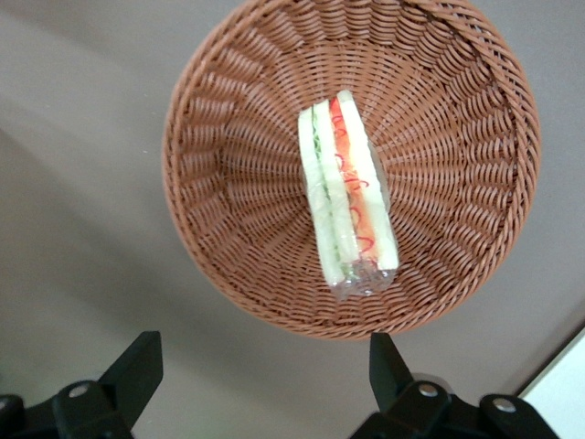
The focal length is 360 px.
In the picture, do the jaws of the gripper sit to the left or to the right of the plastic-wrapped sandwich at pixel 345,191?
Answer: left
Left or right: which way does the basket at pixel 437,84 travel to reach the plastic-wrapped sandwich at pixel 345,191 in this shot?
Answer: left
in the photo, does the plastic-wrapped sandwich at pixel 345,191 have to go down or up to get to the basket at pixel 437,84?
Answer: up
